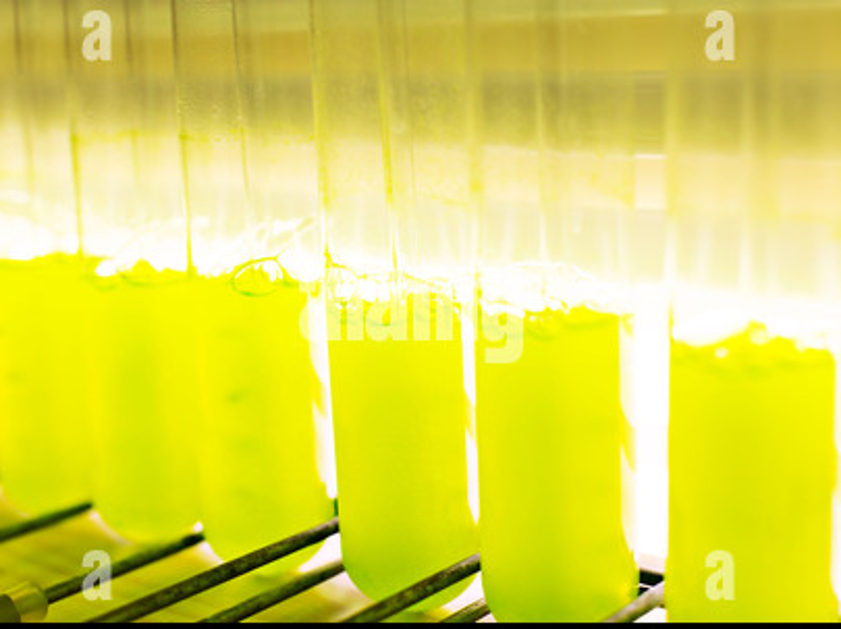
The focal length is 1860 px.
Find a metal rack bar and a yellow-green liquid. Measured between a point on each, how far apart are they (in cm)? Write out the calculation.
Metal rack bar: pixel (277, 594), depth ≈ 37.7 cm
Yellow-green liquid: pixel (399, 457), depth ≈ 37.2 cm
Offset across the image ≈ 3.8 cm
Depth offset = 37.7 - 37.2 = 0.5 cm
Total distance = √(offset across the image² + depth offset²) = √(3.8² + 0.5²) = 3.8 cm
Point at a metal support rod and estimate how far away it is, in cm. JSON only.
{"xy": [219, 576], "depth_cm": 37.9}
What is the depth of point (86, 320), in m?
0.416
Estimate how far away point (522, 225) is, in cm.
34.9
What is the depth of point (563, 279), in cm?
34.6
